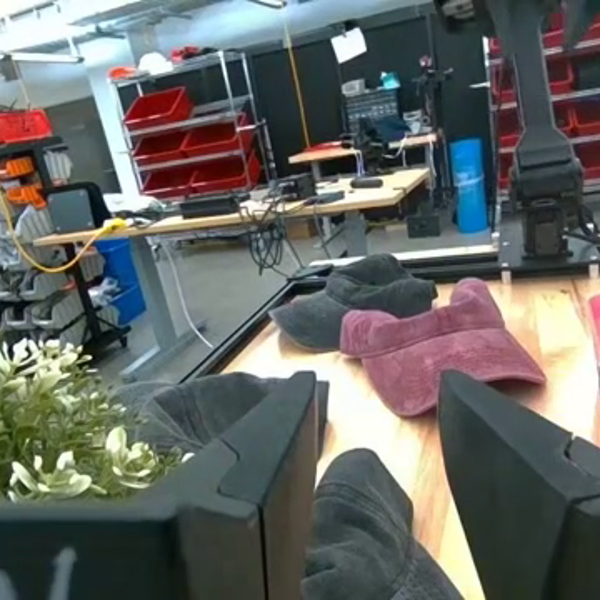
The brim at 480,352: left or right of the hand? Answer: Right
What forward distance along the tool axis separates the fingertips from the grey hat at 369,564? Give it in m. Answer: 0.112 m
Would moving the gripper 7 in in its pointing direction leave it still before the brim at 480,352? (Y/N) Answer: Y
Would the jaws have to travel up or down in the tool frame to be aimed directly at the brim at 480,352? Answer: Down
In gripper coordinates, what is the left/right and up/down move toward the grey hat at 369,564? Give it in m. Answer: Right 0.008 m and down 0.158 m
